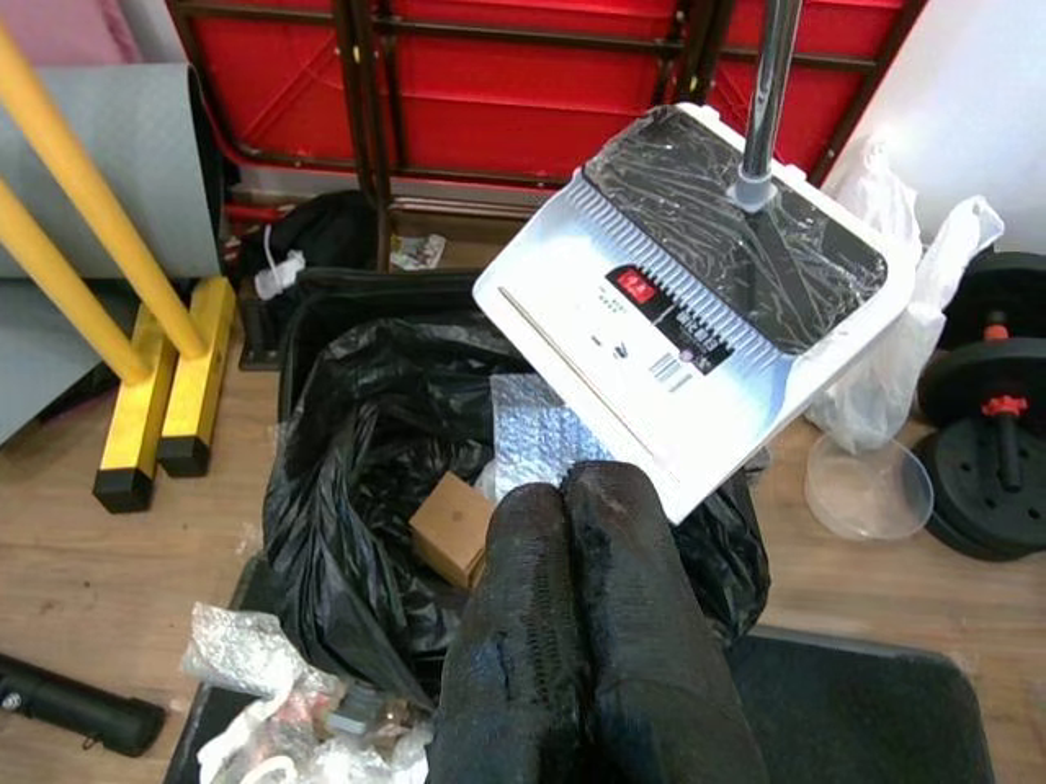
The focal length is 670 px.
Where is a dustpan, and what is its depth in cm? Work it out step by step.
Location: (703, 312)
Endpoints: (617, 136), (840, 374)
Apparent size = sqrt((840 - 617)^2 + (374 - 136)^2) = 326 px
True size ≈ 25.2 cm
Distance from the camera = focal length * true size / apparent size = 670 * 25.2 / 326 = 51.8 cm
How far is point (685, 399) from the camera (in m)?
0.52
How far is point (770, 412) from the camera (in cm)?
48.3
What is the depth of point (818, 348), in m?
0.46
